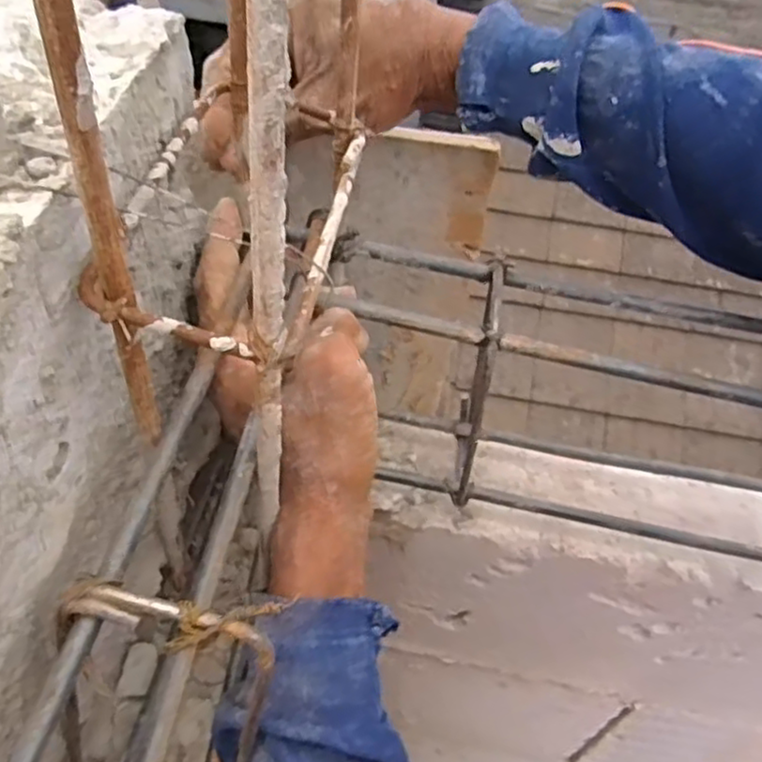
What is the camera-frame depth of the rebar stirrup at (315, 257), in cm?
25.0
